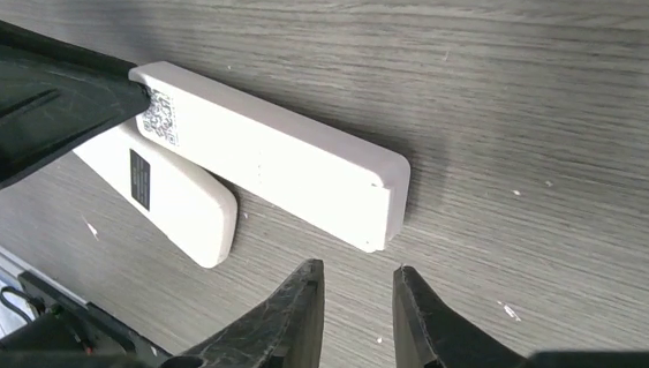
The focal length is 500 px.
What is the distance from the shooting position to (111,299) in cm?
44.8

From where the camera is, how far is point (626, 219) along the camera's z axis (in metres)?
0.145

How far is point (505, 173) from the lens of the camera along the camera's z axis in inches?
6.51

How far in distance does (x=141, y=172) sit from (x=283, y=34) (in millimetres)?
127

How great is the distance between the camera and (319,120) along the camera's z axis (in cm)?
20.9

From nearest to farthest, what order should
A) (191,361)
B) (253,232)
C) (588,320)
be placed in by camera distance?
(191,361) → (588,320) → (253,232)

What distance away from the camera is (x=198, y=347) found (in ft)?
0.276

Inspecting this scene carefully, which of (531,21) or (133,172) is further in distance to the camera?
(133,172)

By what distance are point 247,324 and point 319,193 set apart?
4.06 inches

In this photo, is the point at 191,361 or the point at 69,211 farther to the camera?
the point at 69,211

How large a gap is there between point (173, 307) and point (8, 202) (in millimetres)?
247

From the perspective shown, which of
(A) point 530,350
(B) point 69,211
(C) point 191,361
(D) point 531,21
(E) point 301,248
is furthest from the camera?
(B) point 69,211

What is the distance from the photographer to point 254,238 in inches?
10.77

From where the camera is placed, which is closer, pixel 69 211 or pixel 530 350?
pixel 530 350

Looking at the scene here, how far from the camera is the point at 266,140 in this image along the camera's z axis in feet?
0.663

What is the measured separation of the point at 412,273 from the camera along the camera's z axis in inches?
5.00

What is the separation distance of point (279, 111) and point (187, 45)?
0.067 meters

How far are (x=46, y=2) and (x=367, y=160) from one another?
0.238m

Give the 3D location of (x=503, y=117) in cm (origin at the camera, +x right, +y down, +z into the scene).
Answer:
(5.8, -2.2, 15.9)

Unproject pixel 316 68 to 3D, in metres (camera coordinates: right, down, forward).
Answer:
(-0.003, -0.045, 0.200)

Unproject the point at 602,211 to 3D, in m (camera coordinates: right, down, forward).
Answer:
(0.087, 0.009, 0.149)

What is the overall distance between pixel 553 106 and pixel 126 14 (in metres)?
0.214

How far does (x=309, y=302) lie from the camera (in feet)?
0.364
